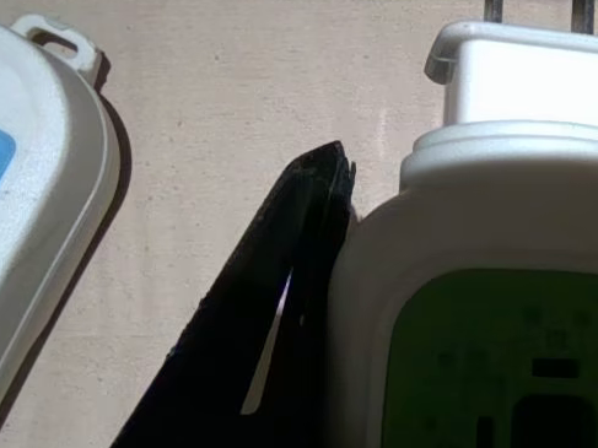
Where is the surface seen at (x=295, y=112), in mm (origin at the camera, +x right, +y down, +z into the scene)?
(0, -27, 194)

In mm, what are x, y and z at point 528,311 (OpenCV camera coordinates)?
(23, 9, 77)

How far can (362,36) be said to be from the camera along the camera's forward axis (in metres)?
0.194

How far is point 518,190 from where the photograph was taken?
8.4 cm

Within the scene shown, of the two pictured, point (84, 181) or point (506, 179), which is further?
point (84, 181)

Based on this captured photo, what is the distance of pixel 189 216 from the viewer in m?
0.193

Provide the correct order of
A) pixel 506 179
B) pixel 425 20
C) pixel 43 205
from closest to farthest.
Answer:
pixel 506 179 < pixel 43 205 < pixel 425 20

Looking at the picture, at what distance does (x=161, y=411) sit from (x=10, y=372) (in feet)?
0.364

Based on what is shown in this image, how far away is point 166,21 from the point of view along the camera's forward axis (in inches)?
7.89

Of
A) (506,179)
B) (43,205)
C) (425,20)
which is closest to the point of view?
(506,179)

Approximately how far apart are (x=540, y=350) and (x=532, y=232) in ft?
0.041

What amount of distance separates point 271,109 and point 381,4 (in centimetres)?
3.7

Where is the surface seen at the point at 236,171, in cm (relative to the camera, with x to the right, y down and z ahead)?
(-1.4, -1.3, 19.3)

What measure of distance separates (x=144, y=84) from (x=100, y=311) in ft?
0.178

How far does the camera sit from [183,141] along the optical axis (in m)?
0.196

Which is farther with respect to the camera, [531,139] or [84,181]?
[84,181]

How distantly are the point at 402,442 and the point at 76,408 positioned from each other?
12.6 centimetres

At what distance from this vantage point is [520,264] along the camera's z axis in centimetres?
7.9

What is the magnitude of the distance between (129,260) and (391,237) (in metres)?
0.119

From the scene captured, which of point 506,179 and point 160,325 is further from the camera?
point 160,325

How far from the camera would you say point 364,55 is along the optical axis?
0.632ft

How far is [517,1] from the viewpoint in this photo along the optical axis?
0.190 metres

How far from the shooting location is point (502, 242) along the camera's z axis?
81 mm
